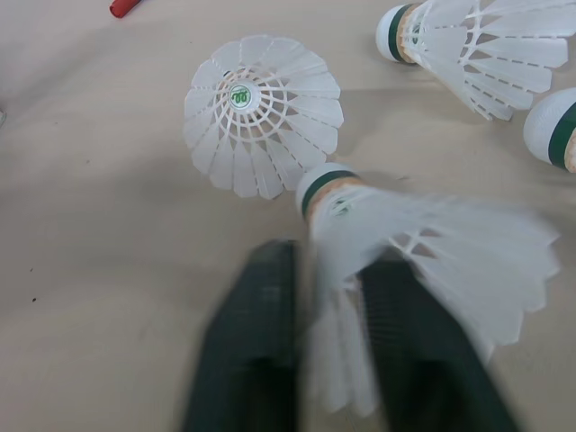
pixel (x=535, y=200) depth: 13.5 centimeters.
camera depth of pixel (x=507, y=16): 14.5 centimeters.
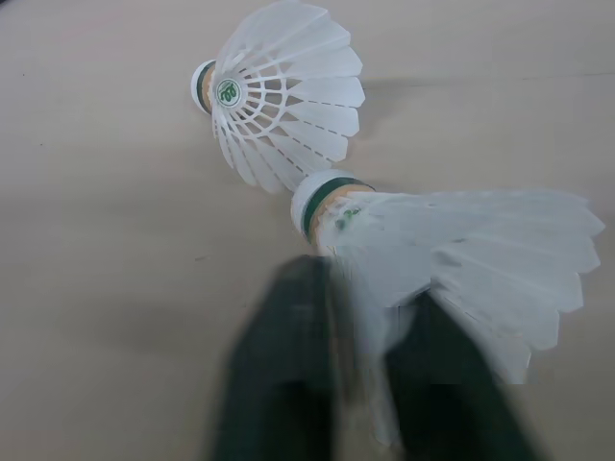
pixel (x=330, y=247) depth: 10.4 centimeters.
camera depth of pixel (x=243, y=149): 15.2 centimeters.
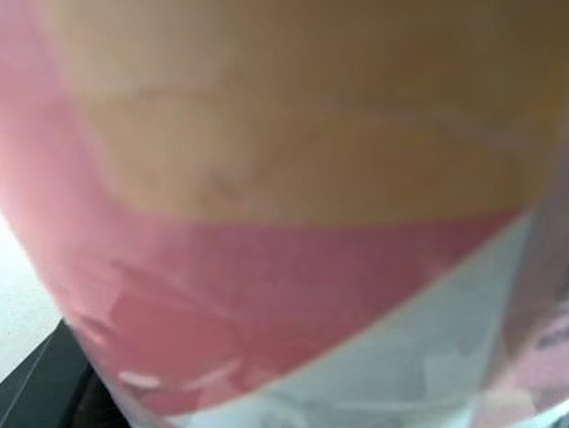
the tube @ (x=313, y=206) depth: 4.5 centimeters.
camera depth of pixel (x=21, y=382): 6.7 centimeters.
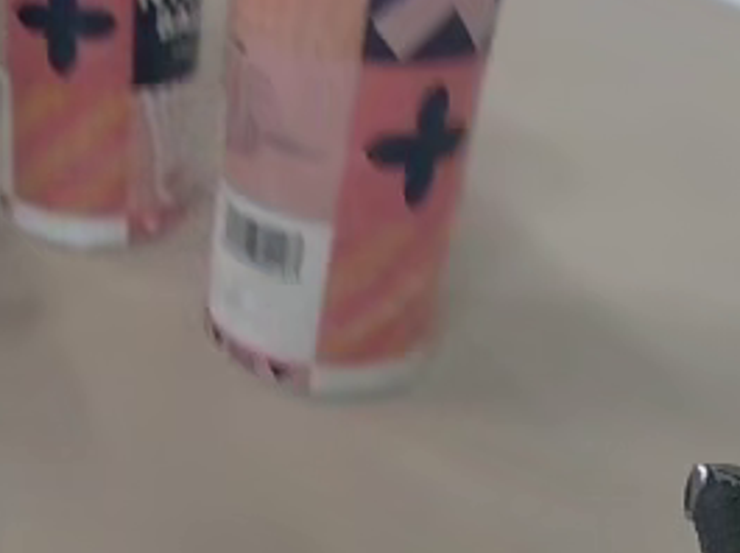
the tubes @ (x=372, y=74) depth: 26.1 centimeters.
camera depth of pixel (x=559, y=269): 38.4 centimeters.
